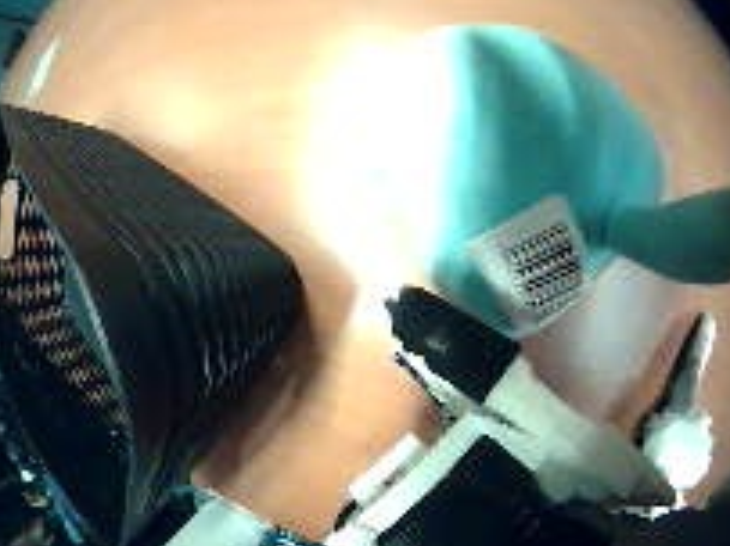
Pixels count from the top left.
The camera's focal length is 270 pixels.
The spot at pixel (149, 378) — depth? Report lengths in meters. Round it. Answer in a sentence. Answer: The estimated depth of the spot at pixel (149, 378) from the camera is 0.05 meters.
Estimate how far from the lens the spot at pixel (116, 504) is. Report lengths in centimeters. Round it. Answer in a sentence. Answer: The spot at pixel (116, 504) lies at roughly 12 centimeters from the camera.
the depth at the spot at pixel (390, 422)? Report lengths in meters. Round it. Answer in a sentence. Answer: From the lens, the spot at pixel (390, 422) is about 0.17 meters away.
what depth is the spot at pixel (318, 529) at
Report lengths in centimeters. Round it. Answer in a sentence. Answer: The distance between the lens and the spot at pixel (318, 529) is 20 centimeters.
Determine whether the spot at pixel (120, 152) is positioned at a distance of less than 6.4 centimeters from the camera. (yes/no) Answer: No.
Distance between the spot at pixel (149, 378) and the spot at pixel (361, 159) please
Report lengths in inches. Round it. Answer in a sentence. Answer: The distance of the spot at pixel (149, 378) from the spot at pixel (361, 159) is about 6 inches.
